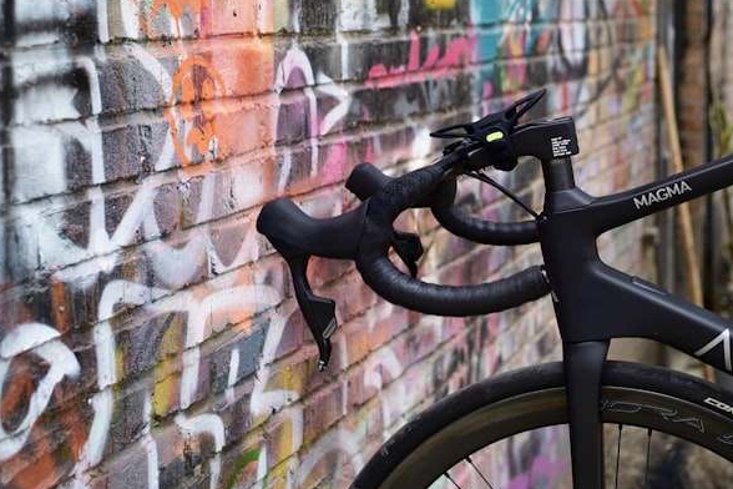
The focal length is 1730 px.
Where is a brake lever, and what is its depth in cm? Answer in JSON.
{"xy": [301, 251], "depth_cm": 168.6}
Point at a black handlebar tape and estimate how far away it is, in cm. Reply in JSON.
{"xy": [415, 287], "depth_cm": 162.4}
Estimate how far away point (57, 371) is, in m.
1.475
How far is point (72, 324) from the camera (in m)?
1.488
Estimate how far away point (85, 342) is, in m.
1.503
